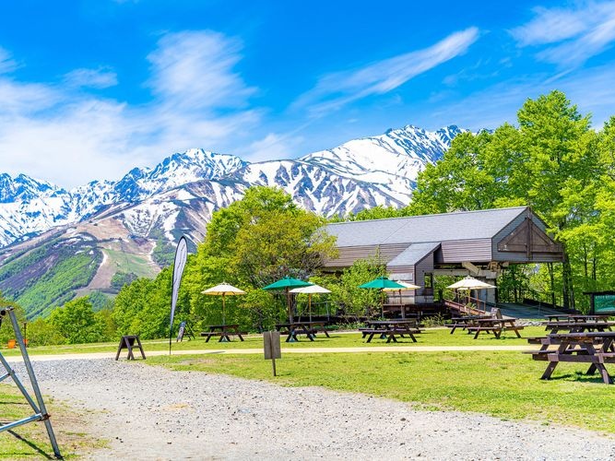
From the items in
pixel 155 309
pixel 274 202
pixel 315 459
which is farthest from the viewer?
pixel 155 309

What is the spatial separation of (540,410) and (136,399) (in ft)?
23.7

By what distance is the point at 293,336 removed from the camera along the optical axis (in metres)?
28.6

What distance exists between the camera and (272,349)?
15.2m

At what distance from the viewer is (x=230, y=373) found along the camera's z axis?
16585 millimetres

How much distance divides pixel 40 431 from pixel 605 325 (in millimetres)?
13282

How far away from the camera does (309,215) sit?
143ft

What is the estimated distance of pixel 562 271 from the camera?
52369 millimetres

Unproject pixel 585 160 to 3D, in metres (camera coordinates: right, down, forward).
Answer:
(19.09, -4.79, 46.59)

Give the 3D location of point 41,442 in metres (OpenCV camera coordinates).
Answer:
(-3.16, 2.52, 8.15)

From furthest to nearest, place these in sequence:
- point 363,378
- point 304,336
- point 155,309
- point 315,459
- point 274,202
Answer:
point 155,309 → point 274,202 → point 304,336 → point 363,378 → point 315,459

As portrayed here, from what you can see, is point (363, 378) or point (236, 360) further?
point (236, 360)

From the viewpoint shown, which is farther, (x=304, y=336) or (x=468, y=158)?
(x=468, y=158)

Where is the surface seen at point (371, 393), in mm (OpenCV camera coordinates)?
(1150, 2940, 12276)

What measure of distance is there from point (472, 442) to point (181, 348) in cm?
2038

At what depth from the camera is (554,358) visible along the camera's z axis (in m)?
12.6

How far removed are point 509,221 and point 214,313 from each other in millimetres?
22017

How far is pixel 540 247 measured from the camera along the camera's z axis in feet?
161

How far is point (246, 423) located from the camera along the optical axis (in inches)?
391

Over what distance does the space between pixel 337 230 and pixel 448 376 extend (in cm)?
4079

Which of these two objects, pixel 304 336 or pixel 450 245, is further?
pixel 450 245

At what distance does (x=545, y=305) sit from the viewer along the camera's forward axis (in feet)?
168

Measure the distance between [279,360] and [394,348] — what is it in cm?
460
